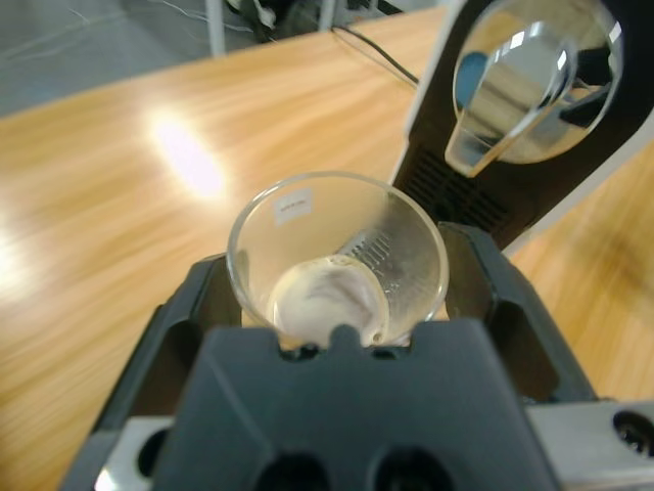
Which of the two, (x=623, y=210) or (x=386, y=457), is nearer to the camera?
(x=386, y=457)

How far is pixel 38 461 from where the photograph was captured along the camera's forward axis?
166 mm

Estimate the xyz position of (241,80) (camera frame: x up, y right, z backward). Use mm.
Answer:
(230, -115, -378)

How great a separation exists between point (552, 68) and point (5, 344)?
328 millimetres

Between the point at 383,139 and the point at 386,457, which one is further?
the point at 383,139

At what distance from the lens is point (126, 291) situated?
223 mm

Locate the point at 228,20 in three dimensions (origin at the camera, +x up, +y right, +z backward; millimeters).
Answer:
(1577, -682, -1941)

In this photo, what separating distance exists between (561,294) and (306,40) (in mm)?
483

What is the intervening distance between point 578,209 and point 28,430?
0.542 m

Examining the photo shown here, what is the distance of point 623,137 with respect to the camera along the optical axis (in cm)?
11.8

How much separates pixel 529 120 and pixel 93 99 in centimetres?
40.3

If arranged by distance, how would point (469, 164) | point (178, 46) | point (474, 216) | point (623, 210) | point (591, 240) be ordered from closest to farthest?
1. point (469, 164)
2. point (474, 216)
3. point (591, 240)
4. point (623, 210)
5. point (178, 46)

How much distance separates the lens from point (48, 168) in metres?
0.263

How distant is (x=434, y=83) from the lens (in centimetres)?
16.2

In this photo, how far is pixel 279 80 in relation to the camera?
0.392 m

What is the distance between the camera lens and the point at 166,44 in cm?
172.1

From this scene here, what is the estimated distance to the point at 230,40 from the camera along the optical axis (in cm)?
182.0

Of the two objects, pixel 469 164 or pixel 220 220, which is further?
pixel 220 220

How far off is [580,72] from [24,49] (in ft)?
8.176

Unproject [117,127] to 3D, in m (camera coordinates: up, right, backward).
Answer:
(0.138, -0.217, -0.301)

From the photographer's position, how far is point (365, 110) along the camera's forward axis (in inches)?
15.38

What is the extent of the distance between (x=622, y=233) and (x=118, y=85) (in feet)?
1.995

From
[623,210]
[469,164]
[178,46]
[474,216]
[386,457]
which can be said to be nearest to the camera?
[386,457]
